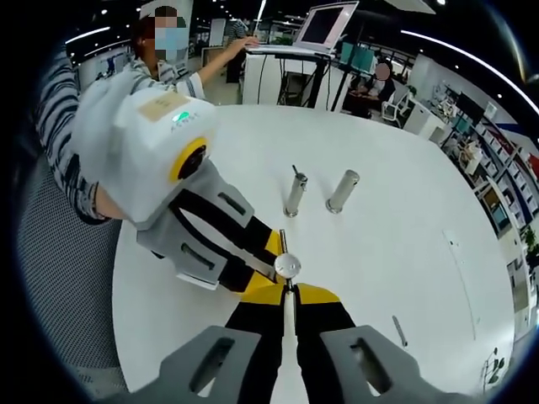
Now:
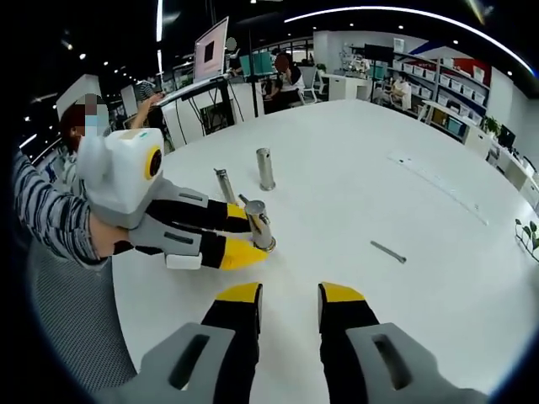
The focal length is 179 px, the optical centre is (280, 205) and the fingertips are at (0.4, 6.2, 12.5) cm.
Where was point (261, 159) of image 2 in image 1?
[346, 182]
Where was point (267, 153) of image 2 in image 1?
[356, 181]
